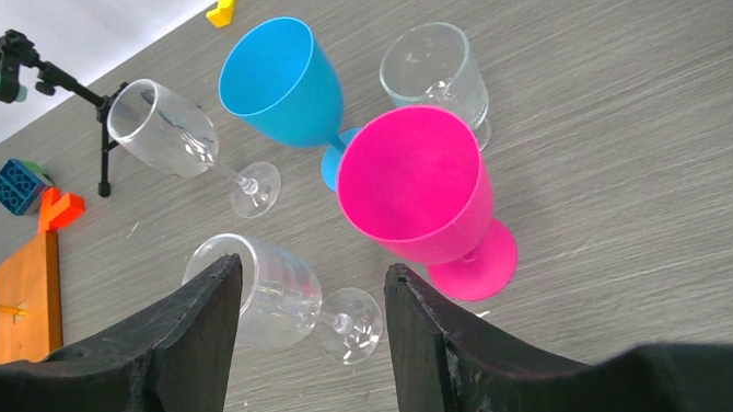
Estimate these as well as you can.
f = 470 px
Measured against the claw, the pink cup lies right.
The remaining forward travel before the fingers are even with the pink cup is 14 centimeters.
